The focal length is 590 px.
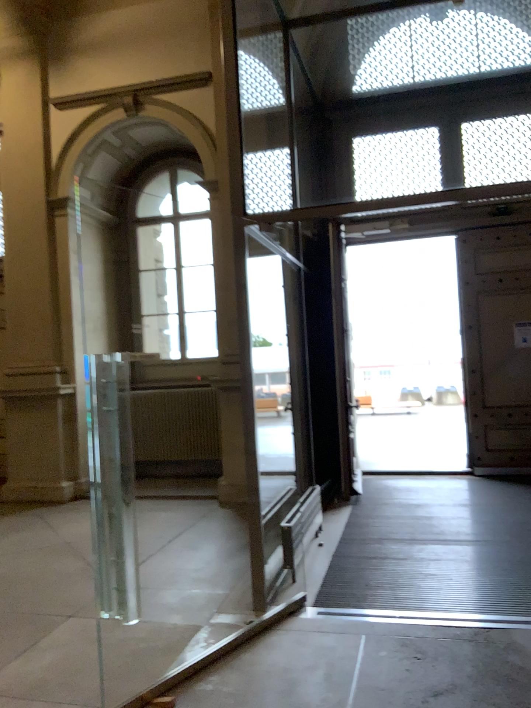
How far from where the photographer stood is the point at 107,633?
10.7ft

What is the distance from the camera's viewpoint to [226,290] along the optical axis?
3582 millimetres

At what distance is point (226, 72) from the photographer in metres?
3.56

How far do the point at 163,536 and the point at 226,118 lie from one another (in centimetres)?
328

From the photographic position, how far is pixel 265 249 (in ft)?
12.2

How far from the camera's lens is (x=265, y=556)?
14.0 feet

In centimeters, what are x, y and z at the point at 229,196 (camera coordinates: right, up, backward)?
(-22, 93, -356)

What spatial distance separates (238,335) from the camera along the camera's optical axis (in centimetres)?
359

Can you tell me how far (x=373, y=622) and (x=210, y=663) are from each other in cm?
91

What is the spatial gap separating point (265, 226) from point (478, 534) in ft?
9.52

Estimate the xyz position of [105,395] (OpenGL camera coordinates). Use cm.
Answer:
(-71, -19, -261)

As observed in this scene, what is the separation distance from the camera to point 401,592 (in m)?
3.60

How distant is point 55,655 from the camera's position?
305 cm

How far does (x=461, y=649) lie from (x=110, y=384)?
210 cm

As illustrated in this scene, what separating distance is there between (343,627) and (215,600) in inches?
33.5

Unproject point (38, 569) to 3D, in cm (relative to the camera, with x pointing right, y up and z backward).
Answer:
(-165, -158, -431)

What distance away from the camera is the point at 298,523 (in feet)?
16.0
